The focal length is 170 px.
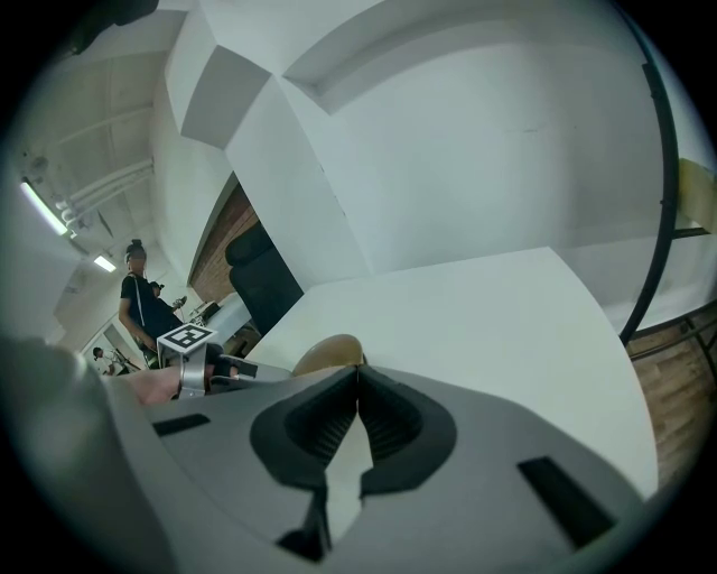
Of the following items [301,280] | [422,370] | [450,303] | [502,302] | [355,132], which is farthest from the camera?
[301,280]

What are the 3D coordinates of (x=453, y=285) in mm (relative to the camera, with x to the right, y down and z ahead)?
(205, 4, 335)

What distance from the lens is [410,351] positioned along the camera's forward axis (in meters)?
0.255

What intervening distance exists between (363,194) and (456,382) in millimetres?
585

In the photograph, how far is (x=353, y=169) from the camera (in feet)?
1.700

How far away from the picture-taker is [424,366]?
223 mm

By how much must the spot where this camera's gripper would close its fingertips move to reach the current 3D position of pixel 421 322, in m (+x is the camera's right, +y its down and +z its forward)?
(0.124, 0.019, 0.188)

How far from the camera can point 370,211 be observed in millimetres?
573

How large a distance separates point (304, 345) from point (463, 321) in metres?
0.343

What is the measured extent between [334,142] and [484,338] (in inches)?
25.23

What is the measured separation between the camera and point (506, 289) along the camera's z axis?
0.254 m

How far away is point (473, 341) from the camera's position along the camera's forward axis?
0.708 ft

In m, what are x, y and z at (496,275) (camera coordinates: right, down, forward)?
(0.290, -0.017, 0.294)

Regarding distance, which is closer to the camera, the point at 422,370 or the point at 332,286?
the point at 422,370

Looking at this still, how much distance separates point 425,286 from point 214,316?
1.668m

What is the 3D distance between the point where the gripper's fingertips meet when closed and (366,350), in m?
0.204

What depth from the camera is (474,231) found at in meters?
0.482

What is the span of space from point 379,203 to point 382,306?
38.7 cm

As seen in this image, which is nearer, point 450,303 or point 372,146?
point 450,303

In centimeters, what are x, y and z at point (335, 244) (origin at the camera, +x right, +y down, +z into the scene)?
(-7.2, -12.4, 53.5)

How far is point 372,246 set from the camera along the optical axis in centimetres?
55.2

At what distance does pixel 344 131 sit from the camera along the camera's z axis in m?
0.458

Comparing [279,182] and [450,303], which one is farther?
[279,182]

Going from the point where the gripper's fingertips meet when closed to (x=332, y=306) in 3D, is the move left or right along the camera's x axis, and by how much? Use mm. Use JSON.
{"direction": "left", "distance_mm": 67}

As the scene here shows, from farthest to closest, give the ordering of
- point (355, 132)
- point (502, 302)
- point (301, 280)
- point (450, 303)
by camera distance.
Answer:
point (301, 280) > point (355, 132) > point (450, 303) > point (502, 302)

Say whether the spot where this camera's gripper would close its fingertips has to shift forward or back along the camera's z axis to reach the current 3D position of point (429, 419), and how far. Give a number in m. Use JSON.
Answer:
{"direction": "back", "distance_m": 0.056}

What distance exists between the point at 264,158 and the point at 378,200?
1.373 ft
